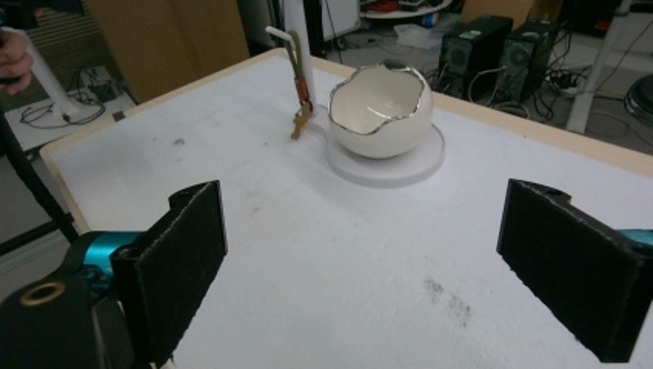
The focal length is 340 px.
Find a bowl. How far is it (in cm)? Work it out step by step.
Location: (382, 102)
Edges: (328, 109), (431, 109)
Size in the image = 431 - 328 = 103 px
Actual size: about 12.9 cm
Depth = focal length * actual size / size in the image = 340 * 12.9 / 103 = 42.6 cm
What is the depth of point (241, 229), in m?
0.392
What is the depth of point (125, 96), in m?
2.079
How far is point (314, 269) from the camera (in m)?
0.339
